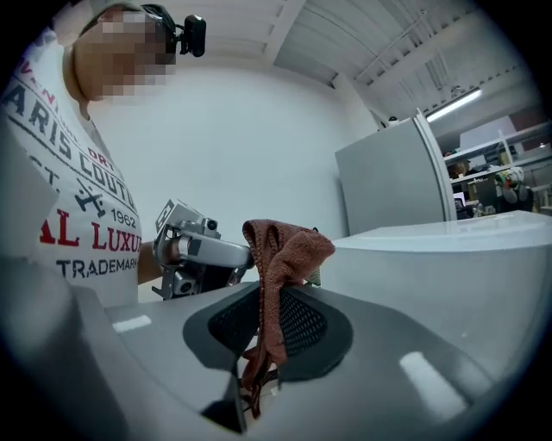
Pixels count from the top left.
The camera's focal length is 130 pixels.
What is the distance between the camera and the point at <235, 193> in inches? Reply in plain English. From the viewpoint of this photo, the point at <235, 193> is 25.1 inches away.
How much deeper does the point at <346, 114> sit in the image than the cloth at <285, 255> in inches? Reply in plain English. In this image, the point at <346, 114> is behind the cloth at <285, 255> by roughly 41.8 inches.
